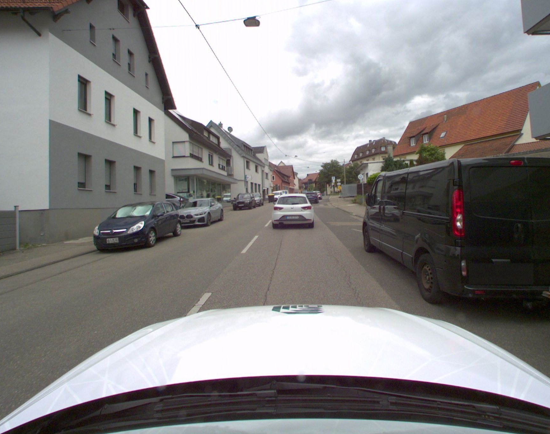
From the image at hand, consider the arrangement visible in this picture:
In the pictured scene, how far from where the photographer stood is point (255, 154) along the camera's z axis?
5948cm

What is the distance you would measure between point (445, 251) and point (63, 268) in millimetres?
8329

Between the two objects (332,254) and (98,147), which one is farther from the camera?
(98,147)

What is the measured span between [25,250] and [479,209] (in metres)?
12.5

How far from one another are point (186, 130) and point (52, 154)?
17.1m

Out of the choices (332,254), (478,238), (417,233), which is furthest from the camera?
(332,254)

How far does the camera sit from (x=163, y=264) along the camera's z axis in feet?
24.1

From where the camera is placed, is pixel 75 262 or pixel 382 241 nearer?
pixel 382 241

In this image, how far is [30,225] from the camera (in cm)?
1159

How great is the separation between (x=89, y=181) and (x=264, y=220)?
823cm

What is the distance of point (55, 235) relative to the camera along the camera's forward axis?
11853 millimetres

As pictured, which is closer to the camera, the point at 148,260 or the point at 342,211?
the point at 148,260

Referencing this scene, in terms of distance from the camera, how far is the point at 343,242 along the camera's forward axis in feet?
30.0

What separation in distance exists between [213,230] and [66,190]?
5763 millimetres

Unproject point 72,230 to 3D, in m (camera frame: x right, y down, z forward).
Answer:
(-7.87, 0.47, 12.67)

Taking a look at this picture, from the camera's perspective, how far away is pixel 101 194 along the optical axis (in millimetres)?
14473

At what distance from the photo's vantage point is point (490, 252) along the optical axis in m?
3.45

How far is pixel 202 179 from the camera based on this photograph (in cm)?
3141

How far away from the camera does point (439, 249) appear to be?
3648 millimetres

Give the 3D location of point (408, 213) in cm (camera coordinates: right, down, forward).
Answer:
(207, -6, 467)

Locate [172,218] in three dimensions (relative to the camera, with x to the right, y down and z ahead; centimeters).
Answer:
(-388, 2, 1210)

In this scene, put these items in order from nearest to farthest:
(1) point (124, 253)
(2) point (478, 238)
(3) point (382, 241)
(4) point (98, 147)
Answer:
1. (2) point (478, 238)
2. (3) point (382, 241)
3. (1) point (124, 253)
4. (4) point (98, 147)

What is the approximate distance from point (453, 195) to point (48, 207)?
12922 millimetres
